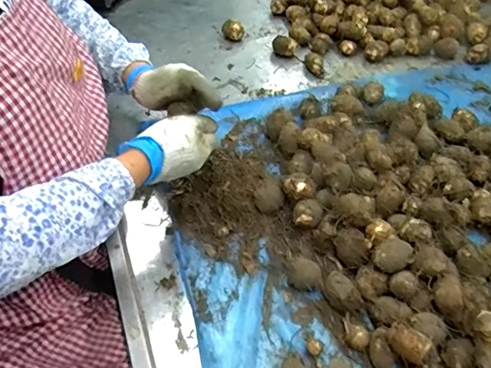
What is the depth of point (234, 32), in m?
0.91
